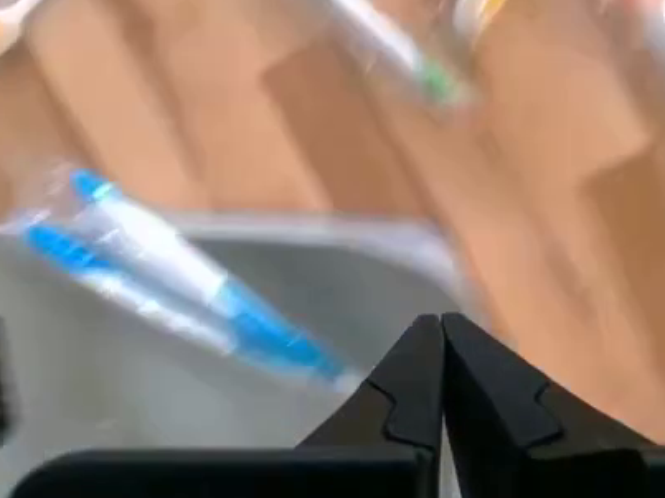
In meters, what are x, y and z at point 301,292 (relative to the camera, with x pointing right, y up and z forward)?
(-0.012, -0.019, 0.233)

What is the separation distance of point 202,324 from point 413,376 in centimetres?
14.2

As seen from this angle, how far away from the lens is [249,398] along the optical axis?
0.242 meters

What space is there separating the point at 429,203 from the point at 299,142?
0.062 m

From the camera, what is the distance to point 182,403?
0.247m

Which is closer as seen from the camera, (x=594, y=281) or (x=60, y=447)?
(x=594, y=281)

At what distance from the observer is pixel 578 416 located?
61 mm

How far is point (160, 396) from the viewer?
0.816ft

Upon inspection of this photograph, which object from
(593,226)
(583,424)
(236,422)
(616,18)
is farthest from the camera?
(236,422)

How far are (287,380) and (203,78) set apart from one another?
13.5 cm

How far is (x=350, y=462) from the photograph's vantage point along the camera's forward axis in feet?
0.115

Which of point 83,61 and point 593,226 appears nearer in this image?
point 593,226

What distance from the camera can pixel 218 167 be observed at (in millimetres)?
246

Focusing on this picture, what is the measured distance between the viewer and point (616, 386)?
0.227 m

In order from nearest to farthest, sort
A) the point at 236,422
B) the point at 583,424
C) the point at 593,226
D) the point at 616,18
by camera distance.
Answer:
1. the point at 583,424
2. the point at 616,18
3. the point at 593,226
4. the point at 236,422

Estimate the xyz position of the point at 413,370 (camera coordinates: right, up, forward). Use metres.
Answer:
(0.012, -0.017, 0.077)

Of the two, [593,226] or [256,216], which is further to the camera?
[256,216]

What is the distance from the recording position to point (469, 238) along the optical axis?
226mm

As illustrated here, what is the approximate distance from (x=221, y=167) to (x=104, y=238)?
6.8cm

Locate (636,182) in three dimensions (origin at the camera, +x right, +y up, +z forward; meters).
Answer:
(0.123, 0.027, 0.204)

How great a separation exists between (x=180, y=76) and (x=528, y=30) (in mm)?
147

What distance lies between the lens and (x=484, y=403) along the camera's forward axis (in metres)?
0.069

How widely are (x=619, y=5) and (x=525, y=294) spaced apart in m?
0.121
